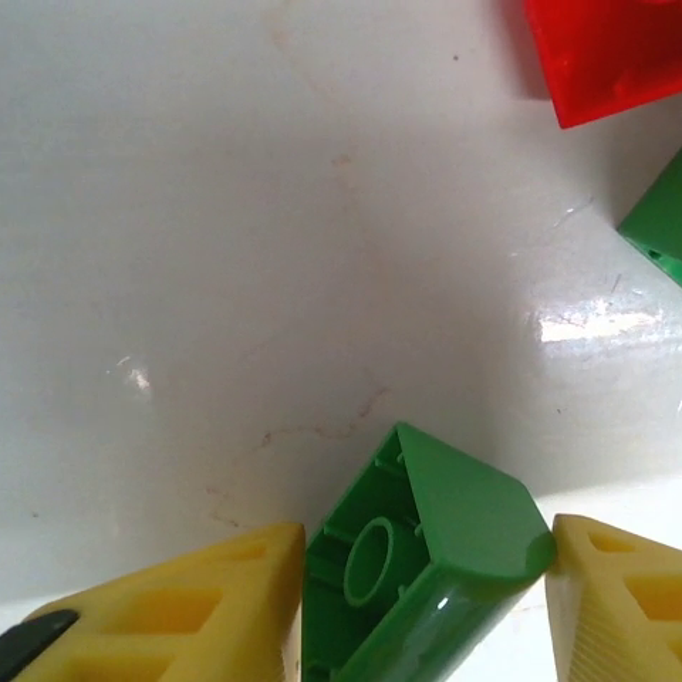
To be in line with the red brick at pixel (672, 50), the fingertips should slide 2.8 centimetres to the right.
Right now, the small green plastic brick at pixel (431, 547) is 2.3 centimetres from the gripper tips.
